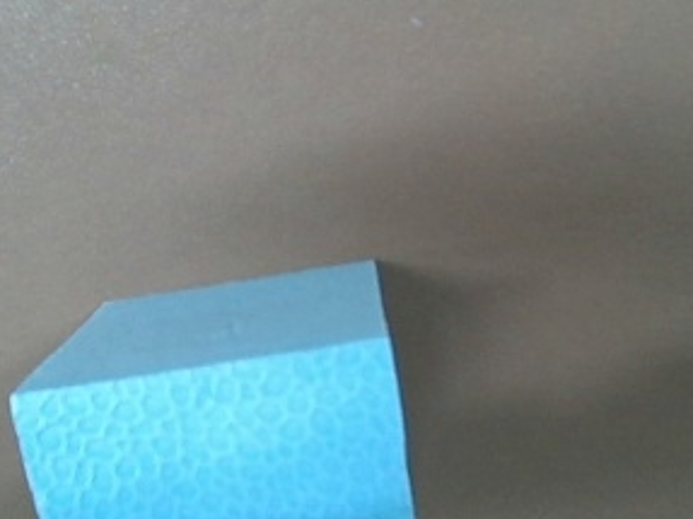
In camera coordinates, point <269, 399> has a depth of 13.9 cm.
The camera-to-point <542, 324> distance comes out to 20.1 cm.
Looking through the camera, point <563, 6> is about 18.9 cm away.
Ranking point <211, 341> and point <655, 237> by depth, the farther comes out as point <655, 237>.
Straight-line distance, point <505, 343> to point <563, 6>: 7.1 cm.
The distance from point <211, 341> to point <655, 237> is 9.9 cm.
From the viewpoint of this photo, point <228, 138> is 19.3 cm away.
